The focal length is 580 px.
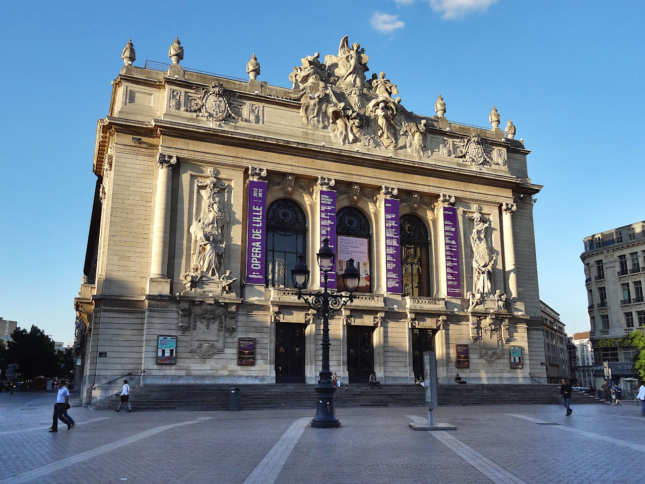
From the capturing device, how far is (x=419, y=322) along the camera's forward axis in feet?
123

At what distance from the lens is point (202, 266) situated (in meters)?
33.0

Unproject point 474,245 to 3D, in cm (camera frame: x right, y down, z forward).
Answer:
(1073, 27, 4062)

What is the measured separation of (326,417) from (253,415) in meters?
7.27

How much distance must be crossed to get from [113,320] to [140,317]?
1.48 meters

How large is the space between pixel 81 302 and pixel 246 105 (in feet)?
52.3

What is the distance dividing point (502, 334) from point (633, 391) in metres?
17.5

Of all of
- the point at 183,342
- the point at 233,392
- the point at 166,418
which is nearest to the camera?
the point at 166,418

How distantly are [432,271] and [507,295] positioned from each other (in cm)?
586

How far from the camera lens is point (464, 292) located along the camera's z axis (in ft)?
130

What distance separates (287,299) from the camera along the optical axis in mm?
34375

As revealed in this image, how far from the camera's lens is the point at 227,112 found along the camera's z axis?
3612 cm

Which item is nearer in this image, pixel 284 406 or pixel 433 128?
pixel 284 406

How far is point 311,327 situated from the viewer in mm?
34875

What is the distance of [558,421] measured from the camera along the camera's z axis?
2067 cm

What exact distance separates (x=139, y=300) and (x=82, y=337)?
22672 mm

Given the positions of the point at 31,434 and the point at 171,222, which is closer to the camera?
the point at 31,434

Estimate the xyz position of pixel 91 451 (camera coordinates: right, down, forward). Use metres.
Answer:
(-5.17, 4.68, 12.91)

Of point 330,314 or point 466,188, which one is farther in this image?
point 466,188

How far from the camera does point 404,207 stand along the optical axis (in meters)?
40.2

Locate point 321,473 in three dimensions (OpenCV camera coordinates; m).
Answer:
(-0.01, 4.03, 10.07)

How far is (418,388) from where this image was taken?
111 feet

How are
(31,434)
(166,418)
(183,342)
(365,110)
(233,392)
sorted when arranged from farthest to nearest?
(365,110)
(183,342)
(233,392)
(166,418)
(31,434)
